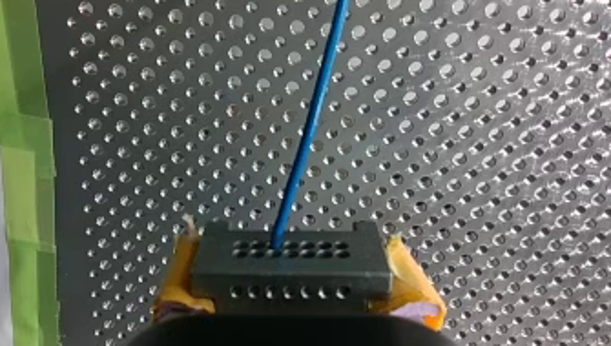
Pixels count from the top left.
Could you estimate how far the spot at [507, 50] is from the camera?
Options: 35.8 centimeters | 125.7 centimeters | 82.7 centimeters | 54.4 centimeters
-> 35.8 centimeters
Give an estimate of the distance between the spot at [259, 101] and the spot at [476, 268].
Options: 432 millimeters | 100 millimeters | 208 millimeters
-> 208 millimeters
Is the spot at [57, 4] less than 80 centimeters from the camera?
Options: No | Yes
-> Yes
